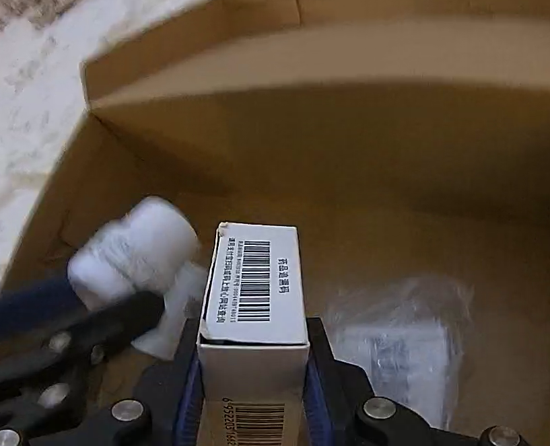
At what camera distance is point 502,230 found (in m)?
0.191

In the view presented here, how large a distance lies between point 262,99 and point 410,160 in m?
0.073

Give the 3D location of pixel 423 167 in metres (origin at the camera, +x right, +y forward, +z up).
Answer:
(0.070, 0.185, 0.026)

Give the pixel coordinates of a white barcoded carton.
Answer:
(256, 292)

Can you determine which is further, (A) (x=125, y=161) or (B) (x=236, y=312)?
(A) (x=125, y=161)

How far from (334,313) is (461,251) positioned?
0.238 ft

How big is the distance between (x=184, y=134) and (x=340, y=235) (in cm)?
10.2

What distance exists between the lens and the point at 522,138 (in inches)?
5.66

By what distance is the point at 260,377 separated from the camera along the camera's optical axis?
0.099m

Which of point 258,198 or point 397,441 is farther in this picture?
point 258,198

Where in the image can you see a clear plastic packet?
(404, 346)

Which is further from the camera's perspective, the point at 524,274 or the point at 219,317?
the point at 524,274

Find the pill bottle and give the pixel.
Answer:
[134, 262]

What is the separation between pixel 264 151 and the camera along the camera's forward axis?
0.214 m

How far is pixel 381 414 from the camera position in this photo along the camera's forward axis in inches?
2.84

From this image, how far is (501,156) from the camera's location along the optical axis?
0.157m

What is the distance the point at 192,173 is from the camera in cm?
25.7

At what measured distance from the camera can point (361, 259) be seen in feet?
0.704

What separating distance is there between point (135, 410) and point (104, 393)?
0.640 feet

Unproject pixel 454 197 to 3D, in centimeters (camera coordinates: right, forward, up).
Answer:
(9.0, 19.4, 1.3)
